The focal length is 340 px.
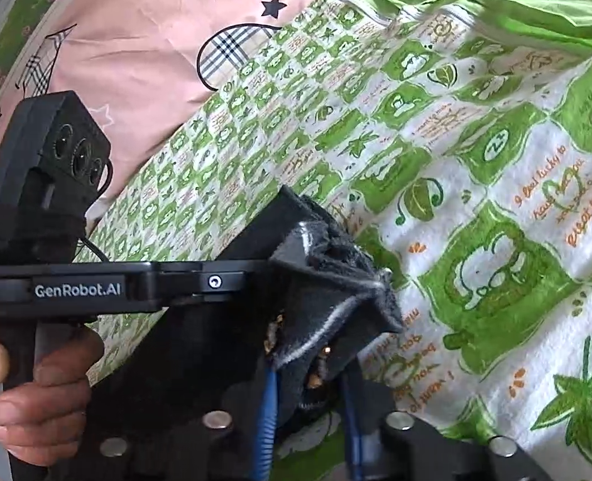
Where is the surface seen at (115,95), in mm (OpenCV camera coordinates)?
(-323, -266, 515)

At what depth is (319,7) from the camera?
44.7 centimetres

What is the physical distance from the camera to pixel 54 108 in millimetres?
117

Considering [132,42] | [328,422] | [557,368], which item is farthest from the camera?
[132,42]

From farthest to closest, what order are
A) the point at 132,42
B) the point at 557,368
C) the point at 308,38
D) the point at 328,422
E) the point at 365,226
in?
the point at 132,42, the point at 308,38, the point at 365,226, the point at 328,422, the point at 557,368

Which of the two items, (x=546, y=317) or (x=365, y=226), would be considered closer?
(x=546, y=317)

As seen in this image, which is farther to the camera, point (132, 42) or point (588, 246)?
point (132, 42)

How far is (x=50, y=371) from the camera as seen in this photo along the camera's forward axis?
12.3cm

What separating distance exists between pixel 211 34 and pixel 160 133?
197mm

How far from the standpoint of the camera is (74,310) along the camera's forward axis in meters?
0.10

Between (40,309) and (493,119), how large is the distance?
0.19m

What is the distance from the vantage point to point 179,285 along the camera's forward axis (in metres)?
0.13

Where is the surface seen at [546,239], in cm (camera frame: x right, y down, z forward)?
(7.5, -0.2, 8.3)

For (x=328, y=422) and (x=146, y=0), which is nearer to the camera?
(x=328, y=422)

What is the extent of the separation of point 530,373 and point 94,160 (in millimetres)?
226

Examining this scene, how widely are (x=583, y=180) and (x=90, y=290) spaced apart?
168 mm

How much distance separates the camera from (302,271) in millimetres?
106

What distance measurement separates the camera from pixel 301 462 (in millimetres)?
95

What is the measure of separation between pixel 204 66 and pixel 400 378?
577mm

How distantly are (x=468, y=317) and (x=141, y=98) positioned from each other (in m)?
0.61

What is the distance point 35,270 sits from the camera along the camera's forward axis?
95 millimetres

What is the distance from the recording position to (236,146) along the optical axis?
42.0 cm

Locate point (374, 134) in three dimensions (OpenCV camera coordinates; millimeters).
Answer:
(48, -67, 203)
